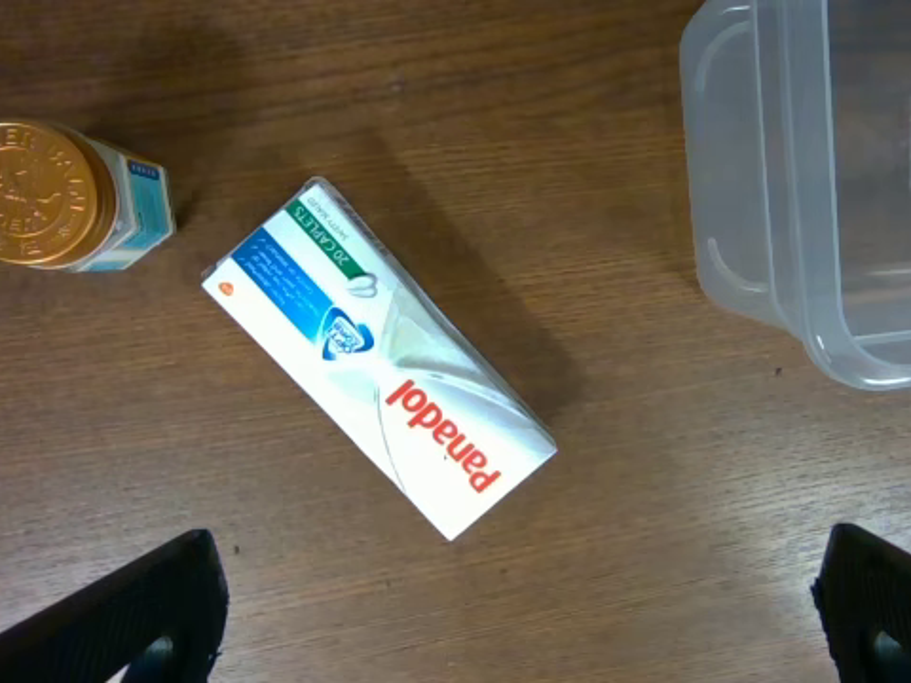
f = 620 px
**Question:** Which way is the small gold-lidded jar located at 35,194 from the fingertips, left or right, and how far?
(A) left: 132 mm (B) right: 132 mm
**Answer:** (A) left: 132 mm

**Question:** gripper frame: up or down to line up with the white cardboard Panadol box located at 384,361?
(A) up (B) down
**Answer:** (B) down

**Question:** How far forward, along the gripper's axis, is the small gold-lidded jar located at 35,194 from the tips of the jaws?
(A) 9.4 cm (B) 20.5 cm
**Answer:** (A) 9.4 cm

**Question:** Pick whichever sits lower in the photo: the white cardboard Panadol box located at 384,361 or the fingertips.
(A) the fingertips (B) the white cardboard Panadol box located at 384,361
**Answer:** (A) the fingertips

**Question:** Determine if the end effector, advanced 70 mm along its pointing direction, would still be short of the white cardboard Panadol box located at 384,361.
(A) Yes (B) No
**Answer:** (A) Yes

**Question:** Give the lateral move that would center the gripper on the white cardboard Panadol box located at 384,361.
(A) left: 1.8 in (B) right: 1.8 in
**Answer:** (A) left: 1.8 in

